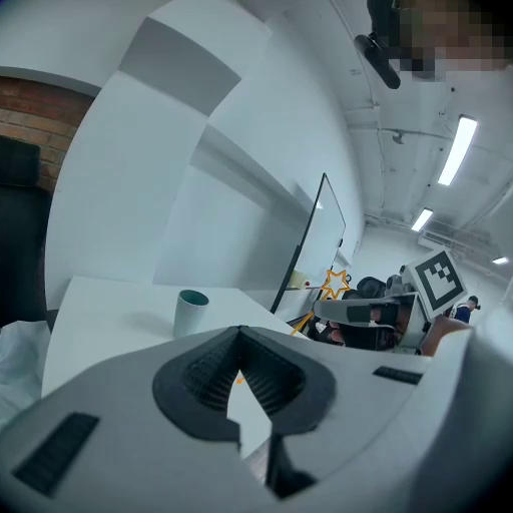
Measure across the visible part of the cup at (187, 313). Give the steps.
Real size ≈ 6.5 cm
Endpoints: (176, 312), (203, 316)
Size in pixels = √((203 - 176)² + (316 - 312)²) = 27 px
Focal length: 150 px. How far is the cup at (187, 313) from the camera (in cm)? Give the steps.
Distance from the camera = focal length · real size / size in pixels = 150 · 6.5 / 27 = 36.1 cm
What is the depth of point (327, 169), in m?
1.285
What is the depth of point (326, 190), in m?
0.989
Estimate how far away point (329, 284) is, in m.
0.202
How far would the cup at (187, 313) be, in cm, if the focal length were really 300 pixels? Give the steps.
Distance from the camera = focal length · real size / size in pixels = 300 · 6.5 / 27 = 72.2 cm
